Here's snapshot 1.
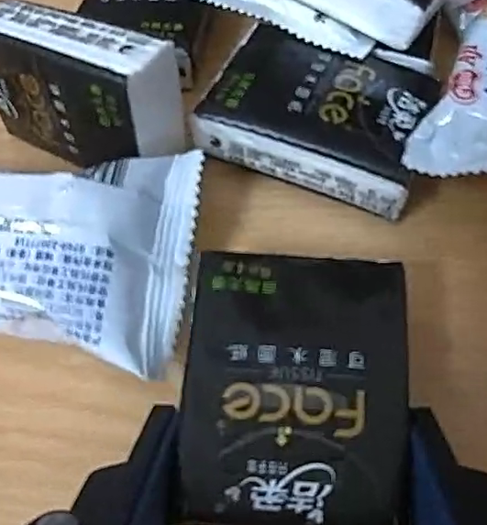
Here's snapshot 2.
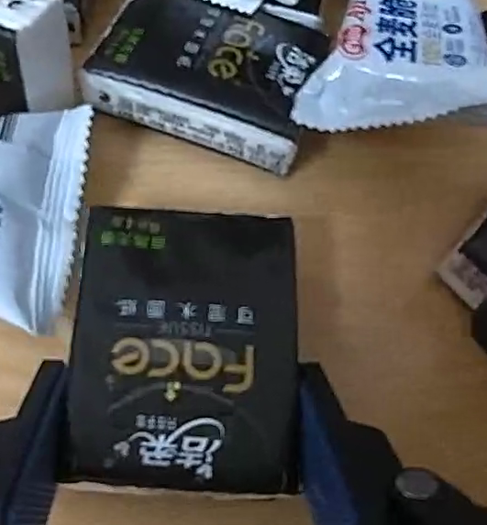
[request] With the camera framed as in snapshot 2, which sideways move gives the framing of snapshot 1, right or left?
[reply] left
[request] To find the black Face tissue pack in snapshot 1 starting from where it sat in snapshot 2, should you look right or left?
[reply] right
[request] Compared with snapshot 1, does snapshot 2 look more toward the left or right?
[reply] right
